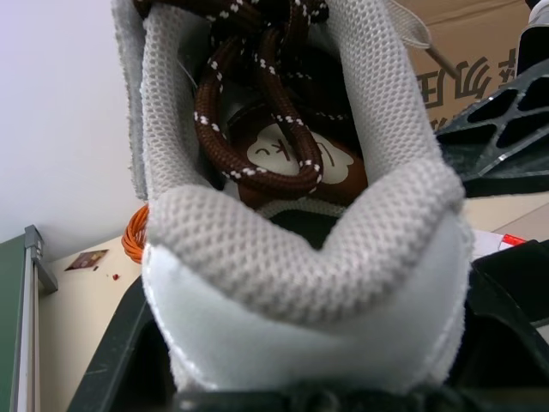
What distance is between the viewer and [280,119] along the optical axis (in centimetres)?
7.3

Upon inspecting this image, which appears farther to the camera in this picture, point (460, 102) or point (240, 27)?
point (460, 102)

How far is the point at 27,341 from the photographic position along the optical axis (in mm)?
348

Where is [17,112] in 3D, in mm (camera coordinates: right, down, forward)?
(-382, -140, 497)

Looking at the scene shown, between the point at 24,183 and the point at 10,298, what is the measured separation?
8.94 inches

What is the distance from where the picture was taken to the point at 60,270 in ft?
1.735

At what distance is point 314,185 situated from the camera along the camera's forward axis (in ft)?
0.220

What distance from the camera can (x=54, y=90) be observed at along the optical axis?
502 mm

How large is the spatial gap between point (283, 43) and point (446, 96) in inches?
15.52

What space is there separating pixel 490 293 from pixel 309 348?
0.042 m

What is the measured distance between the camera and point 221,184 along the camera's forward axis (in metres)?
0.070

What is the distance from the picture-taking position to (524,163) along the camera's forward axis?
0.232 feet

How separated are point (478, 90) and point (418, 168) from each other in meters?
0.422

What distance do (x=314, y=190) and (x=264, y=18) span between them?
40mm

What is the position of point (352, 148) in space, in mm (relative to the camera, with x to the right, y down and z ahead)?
(18, -13, 78)

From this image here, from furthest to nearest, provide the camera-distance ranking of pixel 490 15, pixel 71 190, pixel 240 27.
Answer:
pixel 71 190
pixel 490 15
pixel 240 27

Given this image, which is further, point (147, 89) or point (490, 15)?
point (490, 15)

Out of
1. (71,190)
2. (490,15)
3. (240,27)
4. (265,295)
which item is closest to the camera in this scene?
(265,295)

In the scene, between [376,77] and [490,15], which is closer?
[376,77]

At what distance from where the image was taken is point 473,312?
0.214 feet

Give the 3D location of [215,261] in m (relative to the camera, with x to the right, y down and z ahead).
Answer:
(-0.009, 0.008, 0.051)

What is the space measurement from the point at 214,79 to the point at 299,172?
26mm

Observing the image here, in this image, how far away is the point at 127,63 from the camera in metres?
0.068
